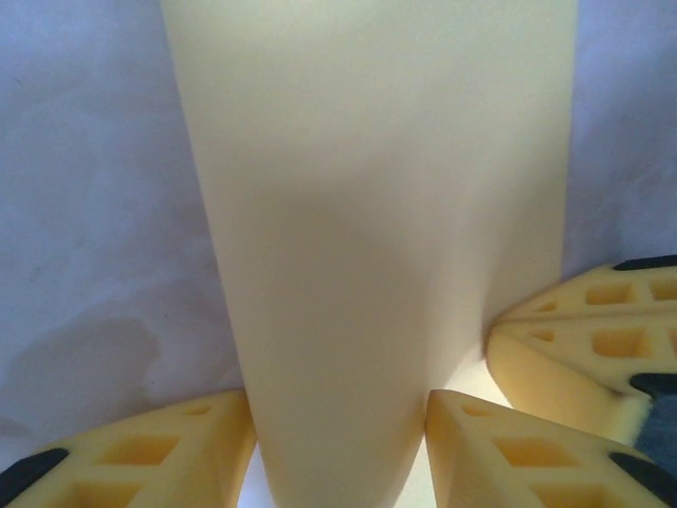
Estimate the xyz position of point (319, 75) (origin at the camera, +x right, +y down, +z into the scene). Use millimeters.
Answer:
(-2, -33, 76)

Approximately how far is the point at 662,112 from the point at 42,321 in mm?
153

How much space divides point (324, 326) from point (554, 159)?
70mm

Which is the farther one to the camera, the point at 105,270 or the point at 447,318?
the point at 447,318

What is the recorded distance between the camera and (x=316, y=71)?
0.076 metres

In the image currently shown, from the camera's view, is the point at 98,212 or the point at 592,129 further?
the point at 592,129

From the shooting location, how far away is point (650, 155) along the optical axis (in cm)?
11.3

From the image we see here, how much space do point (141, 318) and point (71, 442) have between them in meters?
0.023

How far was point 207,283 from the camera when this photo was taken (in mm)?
81

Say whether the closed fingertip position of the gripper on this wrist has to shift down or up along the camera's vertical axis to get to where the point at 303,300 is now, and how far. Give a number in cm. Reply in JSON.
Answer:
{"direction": "up", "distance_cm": 2.5}

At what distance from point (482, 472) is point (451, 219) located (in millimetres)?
53

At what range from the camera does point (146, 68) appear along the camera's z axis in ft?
0.221

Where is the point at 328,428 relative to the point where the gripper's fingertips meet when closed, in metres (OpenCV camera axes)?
(-0.002, 0.006, 0.005)

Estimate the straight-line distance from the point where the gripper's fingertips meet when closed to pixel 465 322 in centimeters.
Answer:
3.9

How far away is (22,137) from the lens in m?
0.064

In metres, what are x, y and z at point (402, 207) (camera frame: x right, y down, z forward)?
(0.015, -0.011, 0.090)

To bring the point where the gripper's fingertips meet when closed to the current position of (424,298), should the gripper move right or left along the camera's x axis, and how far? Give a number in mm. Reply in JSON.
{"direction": "right", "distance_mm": 21}

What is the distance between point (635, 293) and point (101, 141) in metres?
0.117

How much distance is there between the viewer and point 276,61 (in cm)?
7.3

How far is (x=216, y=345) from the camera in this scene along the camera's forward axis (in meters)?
0.085

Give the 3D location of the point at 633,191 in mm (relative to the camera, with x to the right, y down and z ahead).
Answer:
(84, -19, 115)

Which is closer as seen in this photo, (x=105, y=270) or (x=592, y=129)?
(x=105, y=270)

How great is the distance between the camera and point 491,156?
0.310ft

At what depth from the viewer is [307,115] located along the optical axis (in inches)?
3.04

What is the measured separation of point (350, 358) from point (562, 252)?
6.5 cm
